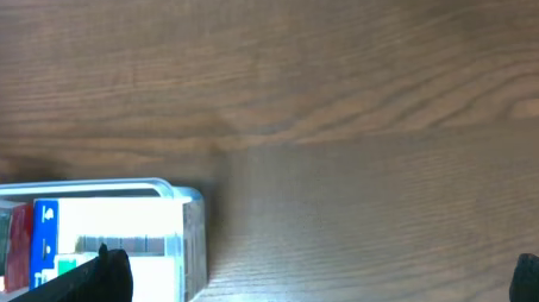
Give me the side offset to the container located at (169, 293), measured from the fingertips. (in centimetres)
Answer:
13.2 cm to the left
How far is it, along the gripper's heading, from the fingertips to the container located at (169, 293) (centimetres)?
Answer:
about 17.6 cm
